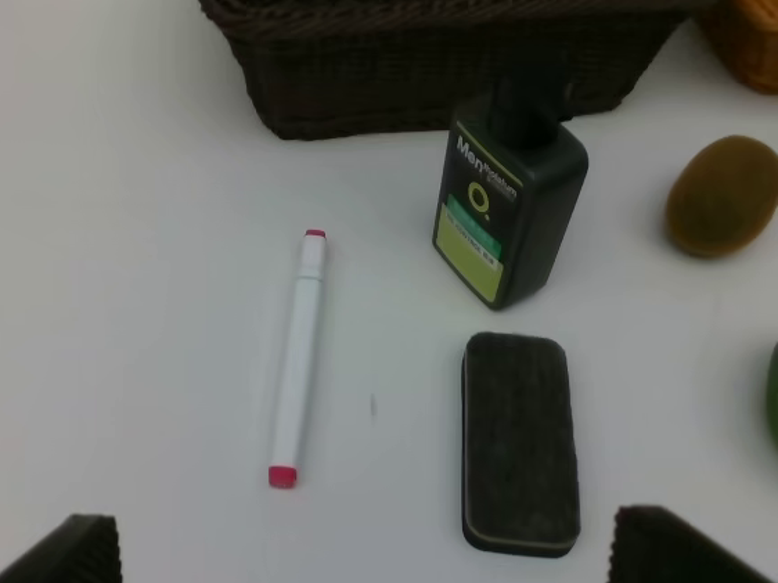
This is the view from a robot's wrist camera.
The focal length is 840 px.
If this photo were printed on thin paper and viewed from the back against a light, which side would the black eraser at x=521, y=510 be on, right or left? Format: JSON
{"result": "left"}

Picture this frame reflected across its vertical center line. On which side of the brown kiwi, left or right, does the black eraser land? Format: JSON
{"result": "right"}

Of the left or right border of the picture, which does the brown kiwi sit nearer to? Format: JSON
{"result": "right"}

